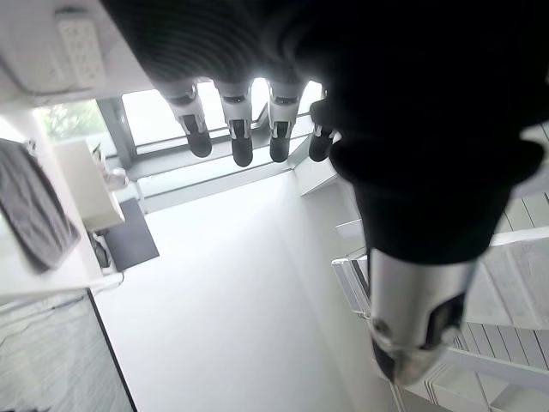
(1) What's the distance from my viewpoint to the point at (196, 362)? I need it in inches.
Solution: Roughly 102.5 inches.
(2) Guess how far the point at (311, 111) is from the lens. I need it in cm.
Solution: Depth: 8.0 centimetres.
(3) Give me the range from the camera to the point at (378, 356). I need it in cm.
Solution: It's about 11.6 centimetres away.
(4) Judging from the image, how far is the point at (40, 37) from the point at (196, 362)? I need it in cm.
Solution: It comes to 271.2 centimetres.
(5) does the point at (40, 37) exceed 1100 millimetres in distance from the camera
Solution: no
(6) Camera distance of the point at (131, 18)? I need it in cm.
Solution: It's roughly 6.8 centimetres from the lens.
